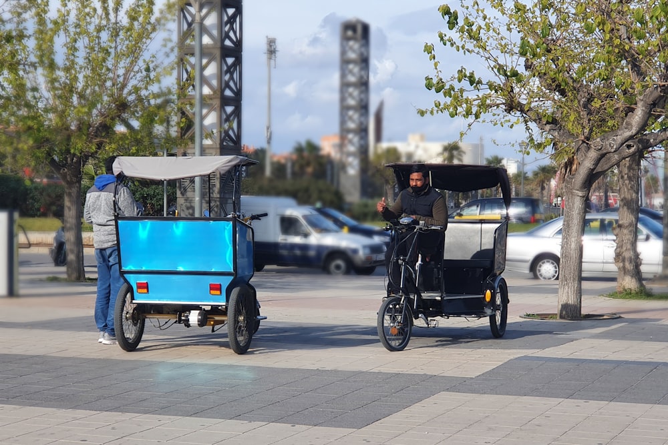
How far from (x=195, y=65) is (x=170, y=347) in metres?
7.03

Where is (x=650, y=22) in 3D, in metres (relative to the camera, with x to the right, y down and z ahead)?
(3.85, -2.44, 12.05)

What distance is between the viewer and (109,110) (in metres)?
19.6

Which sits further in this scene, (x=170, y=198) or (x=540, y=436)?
(x=170, y=198)

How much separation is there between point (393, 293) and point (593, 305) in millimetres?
6702

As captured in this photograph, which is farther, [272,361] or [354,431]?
[272,361]

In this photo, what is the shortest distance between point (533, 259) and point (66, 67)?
10.7m

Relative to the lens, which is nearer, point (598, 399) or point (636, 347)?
point (598, 399)

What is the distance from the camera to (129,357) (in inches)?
390

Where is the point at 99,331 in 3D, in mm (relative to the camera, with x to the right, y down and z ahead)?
(-2641, 1228, 11188)

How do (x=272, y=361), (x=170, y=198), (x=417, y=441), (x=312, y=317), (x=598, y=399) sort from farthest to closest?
1. (x=170, y=198)
2. (x=312, y=317)
3. (x=272, y=361)
4. (x=598, y=399)
5. (x=417, y=441)

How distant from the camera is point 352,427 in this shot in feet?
21.7

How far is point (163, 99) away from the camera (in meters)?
20.1

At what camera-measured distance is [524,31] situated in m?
13.4

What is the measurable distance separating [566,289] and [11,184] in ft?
26.6

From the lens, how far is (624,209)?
18.0 meters

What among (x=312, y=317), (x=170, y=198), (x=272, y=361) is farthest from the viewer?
(x=170, y=198)

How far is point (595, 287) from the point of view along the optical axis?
20000 millimetres

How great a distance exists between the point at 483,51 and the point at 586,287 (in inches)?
314

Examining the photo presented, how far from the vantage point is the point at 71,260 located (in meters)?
20.2

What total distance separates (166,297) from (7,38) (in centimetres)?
1047

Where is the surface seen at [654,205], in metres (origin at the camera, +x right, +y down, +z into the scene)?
(13.80, -0.75, 42.72)

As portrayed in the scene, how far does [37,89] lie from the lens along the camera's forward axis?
19078mm
